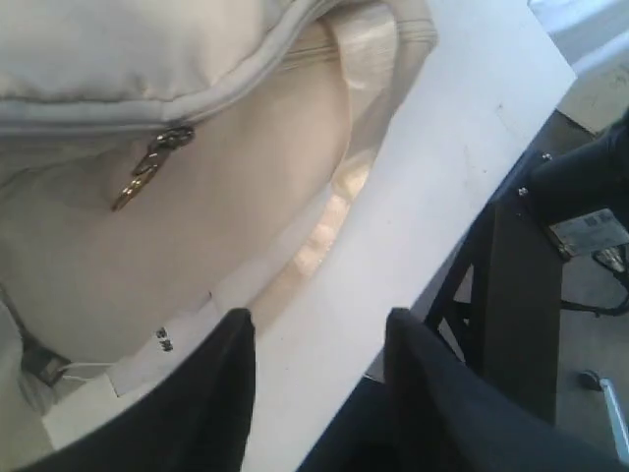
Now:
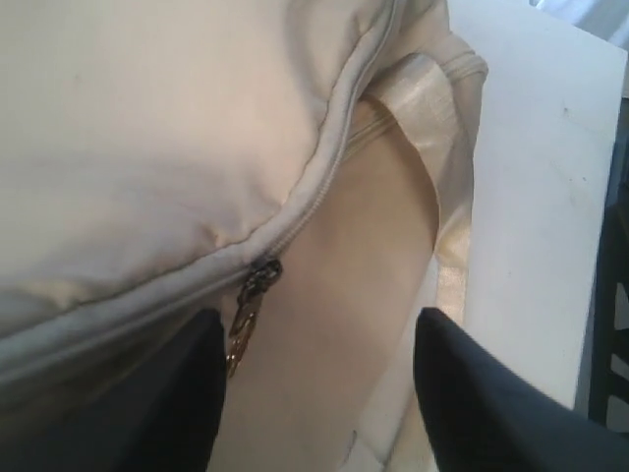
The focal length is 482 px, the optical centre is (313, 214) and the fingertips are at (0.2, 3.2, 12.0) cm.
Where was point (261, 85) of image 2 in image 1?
out of view
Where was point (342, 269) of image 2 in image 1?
[249, 161]
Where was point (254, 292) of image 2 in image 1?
[163, 146]
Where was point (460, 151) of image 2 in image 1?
[383, 104]
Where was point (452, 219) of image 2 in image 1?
[356, 158]
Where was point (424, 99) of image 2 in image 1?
[370, 46]
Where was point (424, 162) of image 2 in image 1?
[349, 100]
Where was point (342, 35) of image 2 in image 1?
out of view
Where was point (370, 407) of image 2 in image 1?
[230, 279]
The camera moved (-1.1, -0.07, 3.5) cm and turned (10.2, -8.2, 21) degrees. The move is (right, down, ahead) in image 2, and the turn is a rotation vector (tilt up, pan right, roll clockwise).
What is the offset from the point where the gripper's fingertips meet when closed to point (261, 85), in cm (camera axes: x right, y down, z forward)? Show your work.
In image 1: out of view, so can't triangulate
Depth ~ 16.3 cm
Right of the camera = (x - centre x) * depth / focal length = (261 - 313) * 16.3 / 482 = -1.8 cm
Down from the camera = (y - centre y) * depth / focal length = (85 - 214) * 16.3 / 482 = -4.4 cm
From the fingertips = (right, down, depth) - fingertips = (-1.8, -4.4, 16.3) - (0.2, 3.2, 12.0) = (-2.0, -7.6, 4.3) cm
Is that point where the fingertips would close? no
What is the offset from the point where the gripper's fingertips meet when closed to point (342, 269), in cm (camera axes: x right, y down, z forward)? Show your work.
In image 1: (249, 161)
Lens distortion: small
Without the rotation = (249, 161) rotated by (-10.2, 8.2, -21) degrees = (318, 259)
Disparity in x = 318 - 342 = -24 px
Pixels from centre = 318 - 313 = 5 px
Depth = (focal length * move right - pixels from centre * move ahead) / disparity = (482 * (-1.1) - 5 * 3.5) / (-24) = (-530.2 - 17.5) / (-24) = -547.7 / (-24) = 22.8 cm
Right of the camera = (x - centre x) * depth / focal length = (342 - 313) * 22.8 / 482 = 1.4 cm
Down from the camera = (y - centre y) * depth / focal length = (269 - 214) * 22.8 / 482 = 2.6 cm
From the fingertips = (right, down, depth) - fingertips = (1.4, 2.6, 22.8) - (0.2, 3.2, 12.0) = (1.2, -0.6, 10.8) cm
Is that point where the fingertips would close? no
